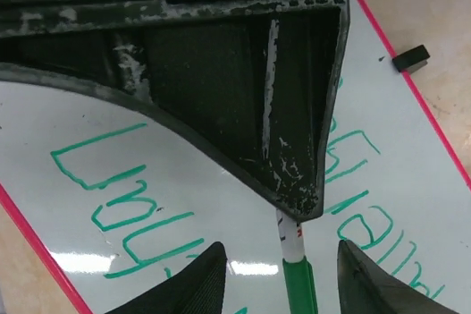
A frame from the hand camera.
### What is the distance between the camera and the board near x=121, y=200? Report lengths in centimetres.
approximately 23.8 cm

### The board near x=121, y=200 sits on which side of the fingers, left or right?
left

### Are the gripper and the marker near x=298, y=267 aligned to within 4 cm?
yes

